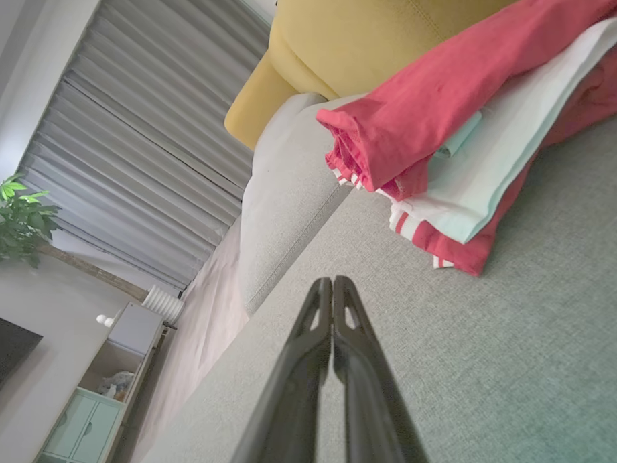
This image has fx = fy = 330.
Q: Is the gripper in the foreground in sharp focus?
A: No, the gripper in the foreground appears blurred.
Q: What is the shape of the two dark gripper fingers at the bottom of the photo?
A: The two fingers are long and slender, tapering towards their tips.
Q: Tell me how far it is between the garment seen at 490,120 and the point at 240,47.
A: I'd say 144.4 inches.
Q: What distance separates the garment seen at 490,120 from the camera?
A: It's about 6.8 inches away.
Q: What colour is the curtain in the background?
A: The curtain is grey.
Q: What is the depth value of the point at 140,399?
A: About 105.4 inches from the camera.
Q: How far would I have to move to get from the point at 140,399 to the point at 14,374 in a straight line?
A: Around 34.5 inches, point to point.
